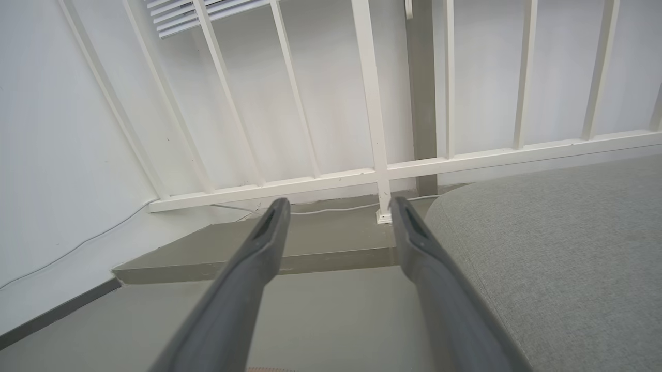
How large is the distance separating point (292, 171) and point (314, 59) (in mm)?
448

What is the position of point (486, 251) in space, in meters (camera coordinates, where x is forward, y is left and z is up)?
(0.310, -0.194, -0.081)

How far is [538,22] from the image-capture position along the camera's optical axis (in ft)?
2.276

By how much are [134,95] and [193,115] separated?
0.211 m

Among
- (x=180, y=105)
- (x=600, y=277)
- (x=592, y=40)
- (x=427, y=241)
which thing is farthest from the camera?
(x=180, y=105)

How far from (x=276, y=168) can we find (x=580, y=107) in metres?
1.086

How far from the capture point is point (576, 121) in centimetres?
78.8

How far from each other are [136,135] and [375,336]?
0.949 meters

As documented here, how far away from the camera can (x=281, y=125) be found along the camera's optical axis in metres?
1.006

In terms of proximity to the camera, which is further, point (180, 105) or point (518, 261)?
point (180, 105)

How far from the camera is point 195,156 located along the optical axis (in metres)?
0.835

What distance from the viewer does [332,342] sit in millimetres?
583

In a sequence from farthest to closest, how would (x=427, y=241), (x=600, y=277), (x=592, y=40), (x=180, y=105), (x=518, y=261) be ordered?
(x=180, y=105), (x=592, y=40), (x=518, y=261), (x=600, y=277), (x=427, y=241)

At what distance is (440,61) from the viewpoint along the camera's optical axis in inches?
31.73

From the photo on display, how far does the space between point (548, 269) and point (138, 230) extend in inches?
45.94

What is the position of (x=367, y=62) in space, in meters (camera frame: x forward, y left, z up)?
(0.651, -0.098, 0.319)

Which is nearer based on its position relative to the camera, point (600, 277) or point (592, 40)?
point (600, 277)

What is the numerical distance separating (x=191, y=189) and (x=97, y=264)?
40.8cm

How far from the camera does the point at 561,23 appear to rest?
0.681m

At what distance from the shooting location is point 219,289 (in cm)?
6.7

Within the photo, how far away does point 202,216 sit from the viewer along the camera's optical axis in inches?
41.95

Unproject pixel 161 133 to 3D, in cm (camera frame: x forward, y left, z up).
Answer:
(90.3, 61.1, 19.0)

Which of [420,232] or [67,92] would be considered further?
[67,92]
